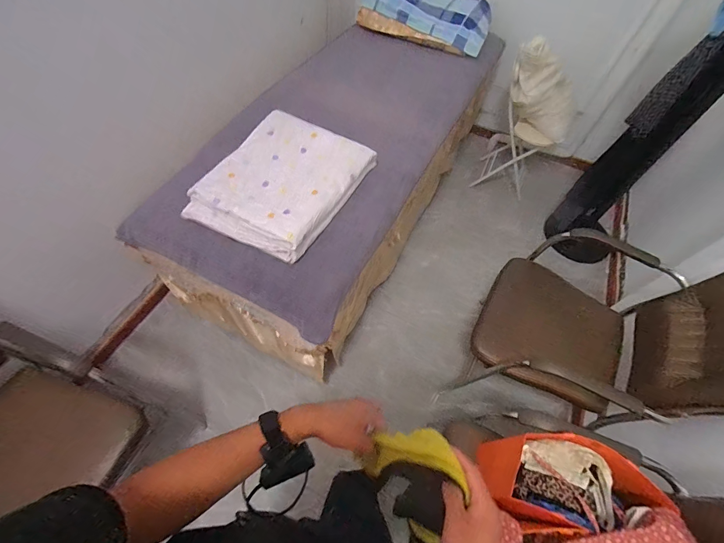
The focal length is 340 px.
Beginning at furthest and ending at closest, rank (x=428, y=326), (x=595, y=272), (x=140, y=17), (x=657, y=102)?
(x=595, y=272), (x=428, y=326), (x=657, y=102), (x=140, y=17)

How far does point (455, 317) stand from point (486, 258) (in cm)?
41.5

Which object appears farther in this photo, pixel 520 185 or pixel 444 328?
pixel 520 185

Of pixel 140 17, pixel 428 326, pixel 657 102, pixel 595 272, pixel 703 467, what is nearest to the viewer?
pixel 140 17

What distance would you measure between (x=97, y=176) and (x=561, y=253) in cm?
216.4

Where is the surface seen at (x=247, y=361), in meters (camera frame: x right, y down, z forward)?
(-0.562, 0.440, 1.673)

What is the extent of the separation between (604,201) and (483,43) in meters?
0.939

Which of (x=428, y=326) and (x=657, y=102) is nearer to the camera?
(x=657, y=102)

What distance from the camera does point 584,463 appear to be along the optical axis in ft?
2.459

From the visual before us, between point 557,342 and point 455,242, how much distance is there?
3.411 ft

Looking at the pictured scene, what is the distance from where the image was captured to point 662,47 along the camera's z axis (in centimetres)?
160.6

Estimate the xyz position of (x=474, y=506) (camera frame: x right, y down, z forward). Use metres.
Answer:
(0.128, 0.266, 0.386)

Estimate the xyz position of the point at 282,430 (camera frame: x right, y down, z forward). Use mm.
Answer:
(-101, 201, 431)

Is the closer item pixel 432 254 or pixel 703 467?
pixel 703 467

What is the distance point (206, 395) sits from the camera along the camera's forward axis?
5.547ft

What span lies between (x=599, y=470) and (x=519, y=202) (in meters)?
1.609

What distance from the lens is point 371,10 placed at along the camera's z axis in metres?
1.622

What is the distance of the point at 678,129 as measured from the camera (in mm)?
1340

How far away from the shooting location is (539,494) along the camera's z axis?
2.382 feet

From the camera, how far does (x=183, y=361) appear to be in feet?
5.429

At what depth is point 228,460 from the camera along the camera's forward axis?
410 mm

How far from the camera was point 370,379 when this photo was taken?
1500mm

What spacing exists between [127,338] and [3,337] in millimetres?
611
